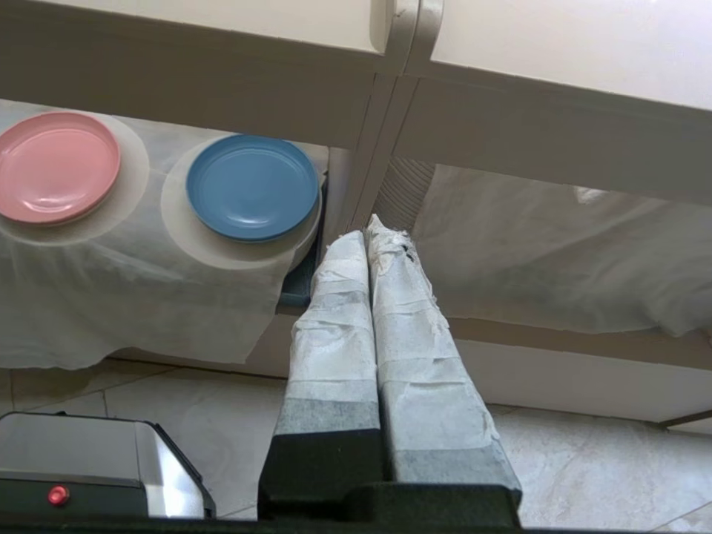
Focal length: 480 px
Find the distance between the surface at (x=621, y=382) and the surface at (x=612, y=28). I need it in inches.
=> 30.4 in
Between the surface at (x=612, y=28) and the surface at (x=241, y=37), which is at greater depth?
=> The surface at (x=612, y=28)
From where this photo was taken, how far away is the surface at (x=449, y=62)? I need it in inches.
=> 12.2 in
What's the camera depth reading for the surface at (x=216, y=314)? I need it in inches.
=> 29.2 in
